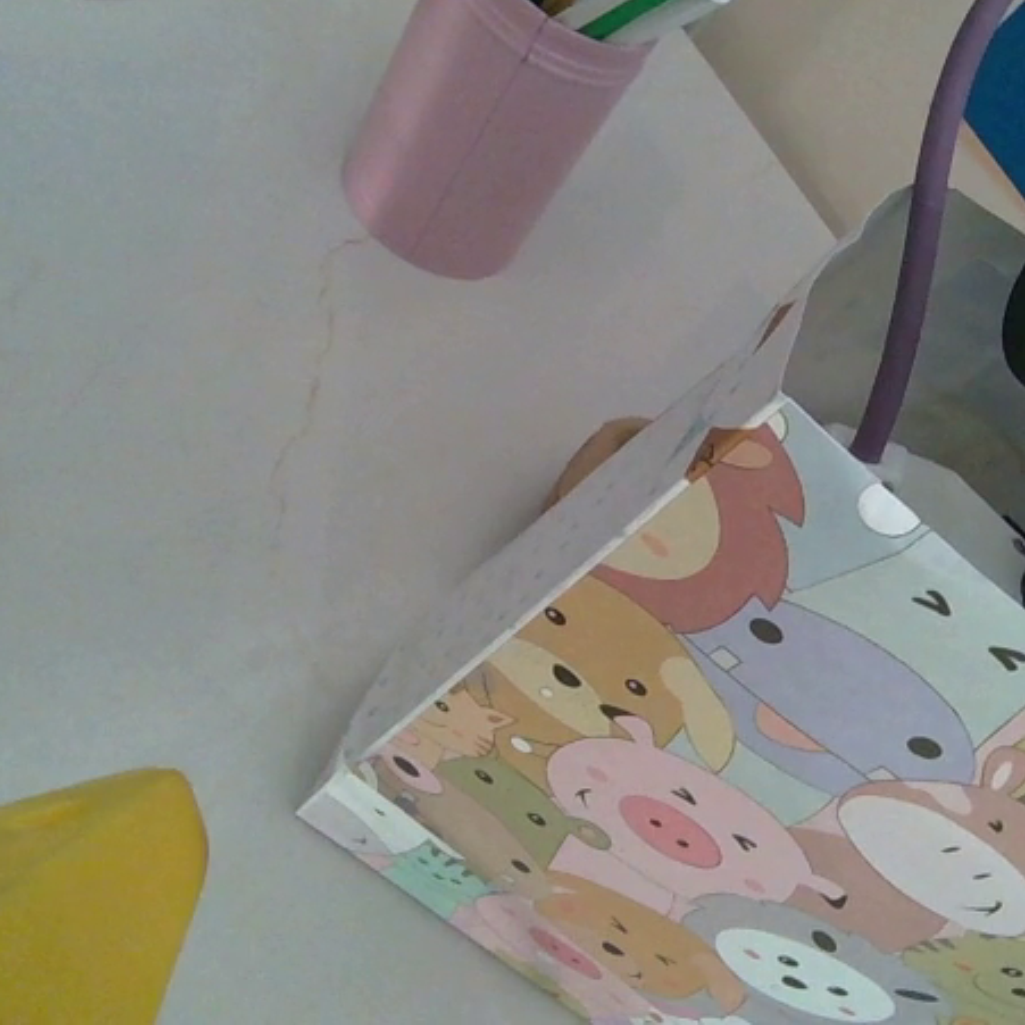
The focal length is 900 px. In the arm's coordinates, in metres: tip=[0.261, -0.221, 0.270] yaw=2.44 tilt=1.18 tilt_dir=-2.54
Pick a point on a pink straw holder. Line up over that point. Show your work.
Pink straw holder: at (482, 128)
Going straight down, the gripper lands: below the picture
Gap right in the picture ≈ 0.011 m
Gap up in the picture ≈ 0.345 m
Picture right, in the arm's axes = (cos(yaw), sin(yaw)) = (cos(2.44), sin(2.44)) = (-0.764, 0.645)
Picture up, in the arm's axes = (-sin(yaw), cos(yaw)) = (-0.645, -0.764)
Move = gap right * picture right + gap up * picture up = 0.011 * (-0.764, 0.645) + 0.345 * (-0.645, -0.764) = (-0.231, -0.256) m
Goal = tip + move = (0.261, -0.221) + (-0.231, -0.256) = (0.030, -0.477) m
Length of the move = sqrt((-0.231)^2 + (-0.256)^2) = 0.345 m
Lined up to begin with (within 0.02 m)? 0.345 >= 0.02, so no
